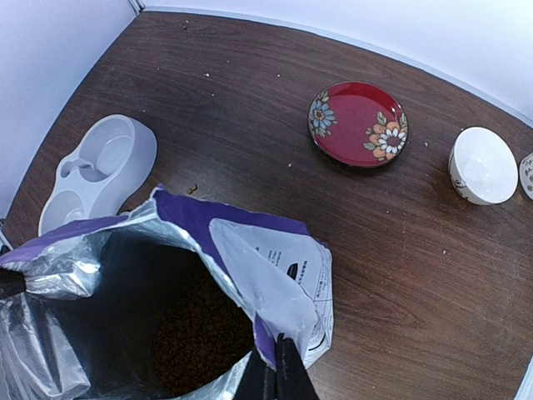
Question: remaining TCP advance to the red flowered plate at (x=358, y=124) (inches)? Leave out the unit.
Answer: 14.5

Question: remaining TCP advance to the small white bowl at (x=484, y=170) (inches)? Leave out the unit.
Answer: 11.0

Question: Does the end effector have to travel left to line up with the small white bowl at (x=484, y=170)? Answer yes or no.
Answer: no

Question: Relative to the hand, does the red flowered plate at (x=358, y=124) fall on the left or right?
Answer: right

